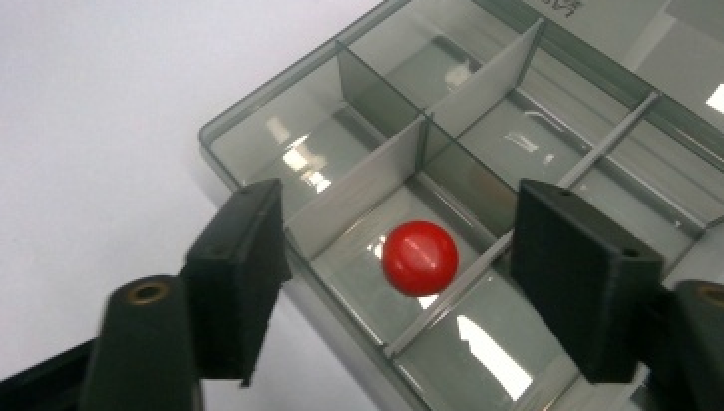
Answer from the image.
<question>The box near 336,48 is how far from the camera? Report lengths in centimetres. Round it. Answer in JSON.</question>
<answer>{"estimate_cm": 17}</answer>
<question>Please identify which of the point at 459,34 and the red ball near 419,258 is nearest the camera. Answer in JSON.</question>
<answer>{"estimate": "red ball near 419,258"}</answer>
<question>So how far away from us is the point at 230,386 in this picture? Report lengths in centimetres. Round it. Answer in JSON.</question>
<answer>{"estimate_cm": 16}</answer>
